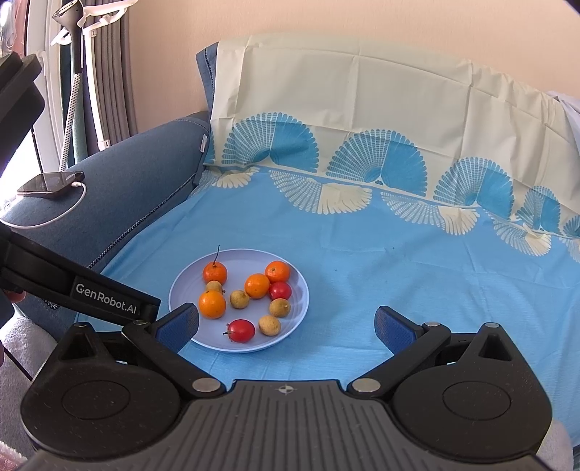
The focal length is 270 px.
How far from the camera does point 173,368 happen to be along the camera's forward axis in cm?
6.3

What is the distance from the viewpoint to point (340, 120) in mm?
618

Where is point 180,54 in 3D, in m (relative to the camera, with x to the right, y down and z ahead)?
(-0.381, -0.671, 0.739)

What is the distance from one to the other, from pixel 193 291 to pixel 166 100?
2.778 feet

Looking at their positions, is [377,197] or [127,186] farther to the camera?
[377,197]

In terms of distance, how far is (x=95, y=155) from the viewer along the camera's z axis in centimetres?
43.8

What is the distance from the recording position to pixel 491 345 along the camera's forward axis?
71 millimetres

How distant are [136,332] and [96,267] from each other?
389 mm

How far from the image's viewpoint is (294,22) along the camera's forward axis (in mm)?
604

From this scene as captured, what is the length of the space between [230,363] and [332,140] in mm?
558

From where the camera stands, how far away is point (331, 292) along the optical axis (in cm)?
39.5

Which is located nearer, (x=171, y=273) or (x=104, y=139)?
(x=171, y=273)

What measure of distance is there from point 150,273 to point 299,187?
38.0 centimetres

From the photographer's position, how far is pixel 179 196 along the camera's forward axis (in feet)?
1.97

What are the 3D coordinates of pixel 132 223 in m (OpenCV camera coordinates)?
(-0.291, -0.037, 0.452)

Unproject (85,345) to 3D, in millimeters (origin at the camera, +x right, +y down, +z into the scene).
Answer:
(-71, 36, 71)

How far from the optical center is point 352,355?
304 mm

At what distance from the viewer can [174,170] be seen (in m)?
0.57

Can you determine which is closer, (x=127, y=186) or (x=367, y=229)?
(x=127, y=186)

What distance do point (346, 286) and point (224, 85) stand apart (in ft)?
1.96

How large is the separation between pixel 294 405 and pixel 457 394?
0.04m

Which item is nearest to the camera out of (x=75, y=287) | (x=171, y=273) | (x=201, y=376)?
(x=201, y=376)

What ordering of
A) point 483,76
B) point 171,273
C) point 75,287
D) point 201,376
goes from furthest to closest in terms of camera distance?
point 483,76
point 171,273
point 75,287
point 201,376
